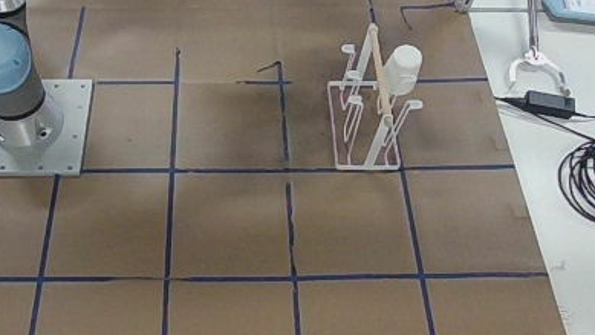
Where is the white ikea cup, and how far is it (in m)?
(403, 69), 1.120 m
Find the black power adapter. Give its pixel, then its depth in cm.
(543, 103), 133.4 cm
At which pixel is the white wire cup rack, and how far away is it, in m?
(366, 121), 1.237 m
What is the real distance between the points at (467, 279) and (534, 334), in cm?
14.3
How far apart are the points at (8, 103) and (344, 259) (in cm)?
71.0
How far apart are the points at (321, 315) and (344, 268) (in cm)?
10.5
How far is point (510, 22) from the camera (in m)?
1.496
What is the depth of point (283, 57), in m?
1.340
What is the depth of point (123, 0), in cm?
144.0
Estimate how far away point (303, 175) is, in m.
1.175
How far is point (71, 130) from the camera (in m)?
1.218
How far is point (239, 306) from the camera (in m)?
1.035
